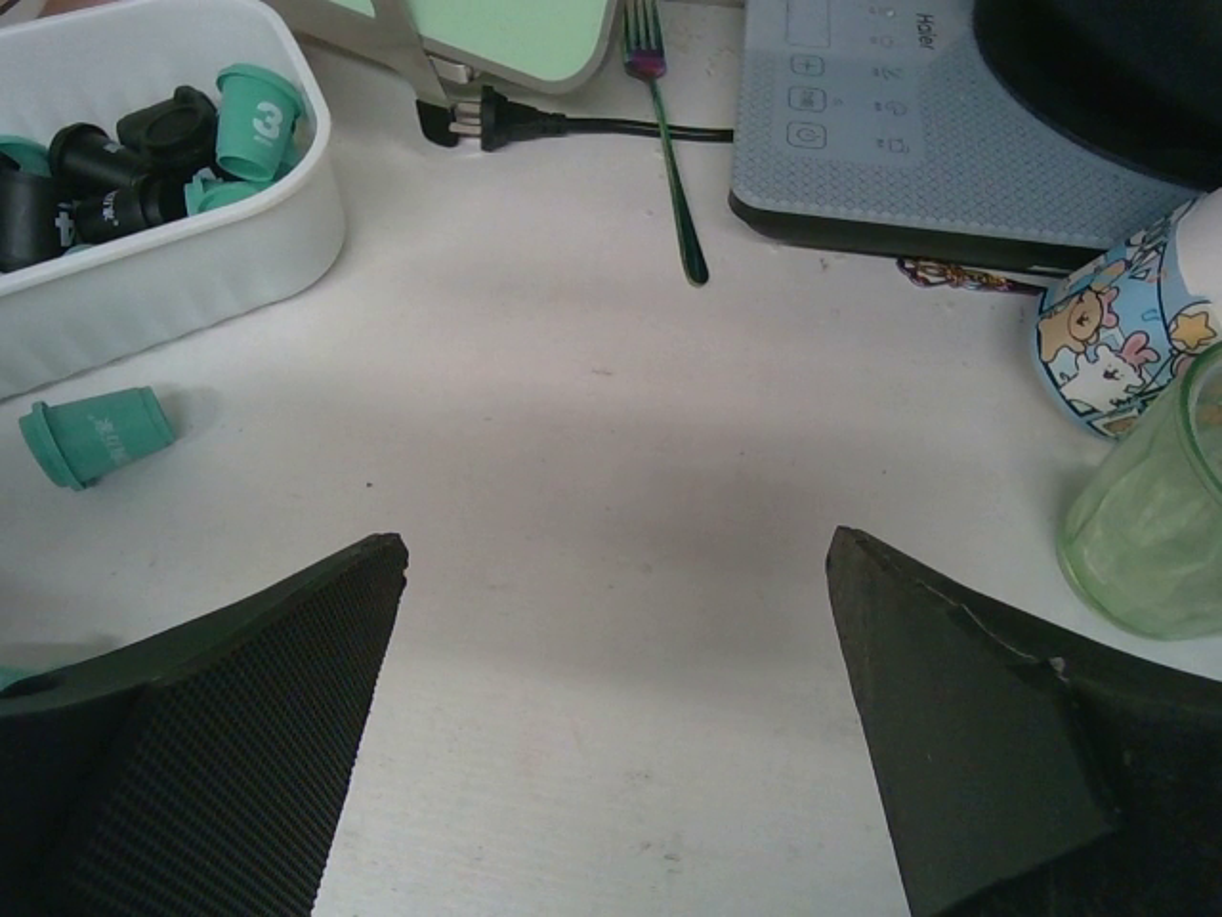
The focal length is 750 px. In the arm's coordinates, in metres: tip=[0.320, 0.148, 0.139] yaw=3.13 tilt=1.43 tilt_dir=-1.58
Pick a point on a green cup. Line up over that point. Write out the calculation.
Green cup: at (90, 438)
Going straight down, the gripper lands at: (605, 711)
Offset right in the image ≈ -0.192 m
Offset up in the image ≈ 0.091 m
Image right, in the arm's axes = (cos(yaw), sin(yaw)) = (cos(3.13), sin(3.13)) = (-1.000, 0.012)
Image up, in the arm's axes = (-sin(yaw), cos(yaw)) = (-0.012, -1.000)
Move = offset right × image right + offset up × image up = -0.192 × (-1.000, 0.012) + 0.091 × (-0.012, -1.000) = (0.191, -0.093) m
New position = tip + move = (0.320, 0.148) + (0.191, -0.093) = (0.511, 0.055) m
Length of the move = √(0.191² + (-0.093)²) = 0.212 m
Lined up to begin with (within 0.02 m)? 0.212 ≥ 0.02, so no
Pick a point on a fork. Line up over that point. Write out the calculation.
Fork: at (642, 58)
Going straight down, the gripper lands at: (605, 711)
Offset right in the image ≈ 0.019 m
Offset up in the image ≈ 0.352 m
Image right, in the arm's axes = (cos(yaw), sin(yaw)) = (cos(3.13), sin(3.13)) = (-1.000, 0.012)
Image up, in the arm's axes = (-sin(yaw), cos(yaw)) = (-0.012, -1.000)
Move = offset right × image right + offset up × image up = 0.019 × (-1.000, 0.012) + 0.352 × (-0.012, -1.000) = (-0.023, -0.352) m
New position = tip + move = (0.320, 0.148) + (-0.023, -0.352) = (0.297, -0.204) m
Length of the move = √((-0.023)² + (-0.352)²) = 0.353 m
Lined up to begin with (within 0.02 m)? 0.353 ≥ 0.02, so no
